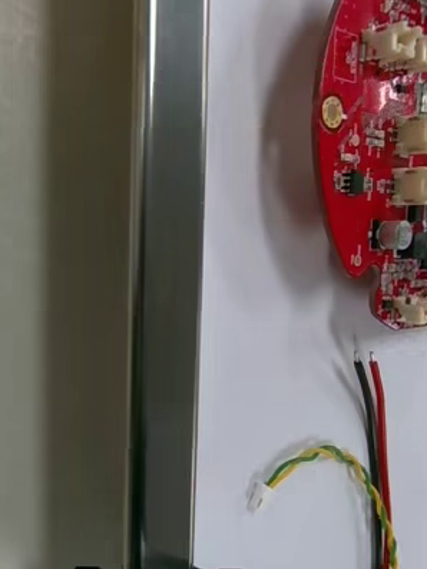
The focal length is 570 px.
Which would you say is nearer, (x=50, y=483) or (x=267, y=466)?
(x=50, y=483)

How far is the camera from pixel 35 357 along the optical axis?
0.340 ft

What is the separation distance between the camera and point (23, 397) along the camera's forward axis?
0.103 meters

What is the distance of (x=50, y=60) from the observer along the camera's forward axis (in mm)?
101

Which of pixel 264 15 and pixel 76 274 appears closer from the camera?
pixel 76 274

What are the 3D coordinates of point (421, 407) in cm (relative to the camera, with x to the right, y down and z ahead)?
(6.2, 3.7, 17.4)

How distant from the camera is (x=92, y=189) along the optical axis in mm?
107

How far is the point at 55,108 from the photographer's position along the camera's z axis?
0.335ft

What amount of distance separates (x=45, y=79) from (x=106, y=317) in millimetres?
46

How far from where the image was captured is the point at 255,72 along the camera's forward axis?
0.443 feet

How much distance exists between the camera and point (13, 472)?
10.3 cm

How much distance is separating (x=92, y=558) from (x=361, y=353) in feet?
0.296

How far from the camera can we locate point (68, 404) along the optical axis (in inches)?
4.24

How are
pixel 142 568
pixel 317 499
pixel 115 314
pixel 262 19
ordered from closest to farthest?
pixel 142 568
pixel 115 314
pixel 262 19
pixel 317 499

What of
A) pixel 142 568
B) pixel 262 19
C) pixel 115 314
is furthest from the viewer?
pixel 262 19

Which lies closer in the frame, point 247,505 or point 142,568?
point 142,568

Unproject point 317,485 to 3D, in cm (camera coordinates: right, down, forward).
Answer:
(2.8, 5.5, 15.5)

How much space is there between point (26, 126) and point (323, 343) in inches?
3.71

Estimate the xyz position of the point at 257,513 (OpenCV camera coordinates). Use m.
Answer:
(0.011, 0.059, 0.145)

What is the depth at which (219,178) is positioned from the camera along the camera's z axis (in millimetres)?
132

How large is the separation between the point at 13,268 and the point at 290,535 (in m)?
0.104

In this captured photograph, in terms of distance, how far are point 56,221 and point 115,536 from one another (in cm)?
6.7

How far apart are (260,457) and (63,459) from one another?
0.056m
